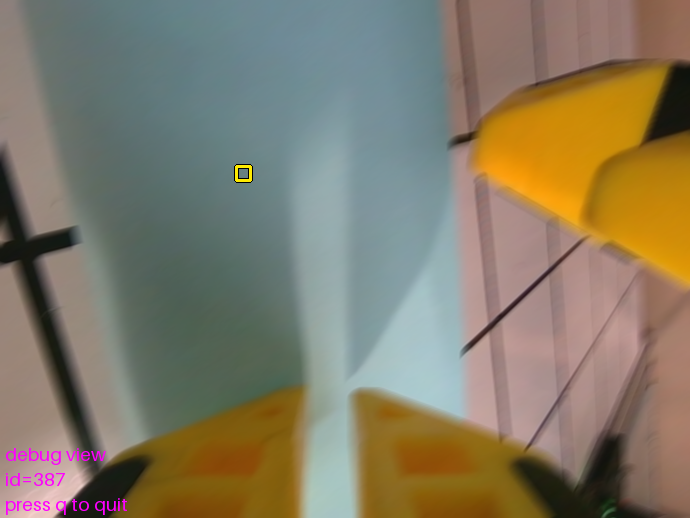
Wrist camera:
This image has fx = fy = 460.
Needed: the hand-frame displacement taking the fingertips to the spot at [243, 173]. 2.3 cm to the left, then 3.4 cm up, then 5.2 cm forward
